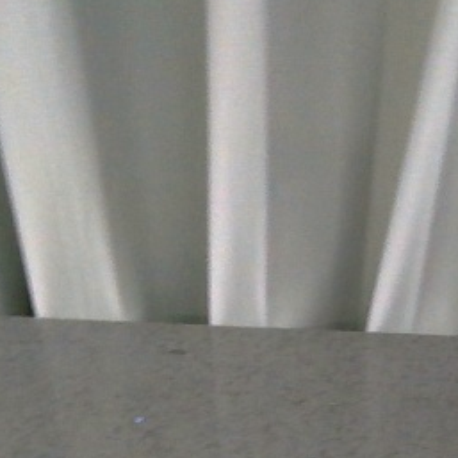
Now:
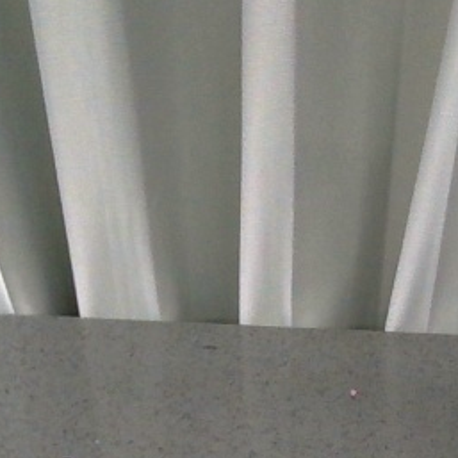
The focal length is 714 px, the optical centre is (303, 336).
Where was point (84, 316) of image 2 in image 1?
[40, 316]
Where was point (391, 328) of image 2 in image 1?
[373, 328]
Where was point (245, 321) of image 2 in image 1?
[215, 321]
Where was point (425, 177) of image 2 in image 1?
[410, 168]
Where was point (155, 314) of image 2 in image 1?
[118, 314]
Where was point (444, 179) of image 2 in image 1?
[432, 171]
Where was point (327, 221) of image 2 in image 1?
[303, 216]
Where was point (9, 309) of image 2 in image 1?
out of view
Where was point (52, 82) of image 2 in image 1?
out of view
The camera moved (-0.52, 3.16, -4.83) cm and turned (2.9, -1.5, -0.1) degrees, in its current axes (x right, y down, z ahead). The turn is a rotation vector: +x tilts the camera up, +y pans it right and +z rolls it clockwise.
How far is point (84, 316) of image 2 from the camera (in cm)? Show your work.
Same point in image 1: (40, 316)
Lens distortion: small
With the camera's turn undone = (40, 316) rotated by (-2.9, 1.5, 0.1) degrees = (61, 352)
Disparity in y = 352 - 316 = 36 px
Pixels from centre = 352 - 336 = 16 px
Depth = (focal length * move down - pixels from centre * move ahead) / disparity = (714 * 3.16 - 16 * (-4.83)) / 36 = (2256.24 - (-77.28)) / 36 = 2333.52 / 36 = 64.8 cm
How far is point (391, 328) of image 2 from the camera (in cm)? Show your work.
Same point in image 1: (373, 328)
Lens distortion: small
With the camera's turn undone = (373, 328) rotated by (-2.9, 1.5, 0.1) degrees = (392, 364)
Disparity in y = 364 - 328 = 36 px
Pixels from centre = 364 - 336 = 28 px
Depth = (focal length * move down - pixels from centre * move ahead) / disparity = (714 * 3.16 - 28 * (-4.83)) / 36 = (2256.24 - (-135.24)) / 36 = 2391.48 / 36 = 66.4 cm
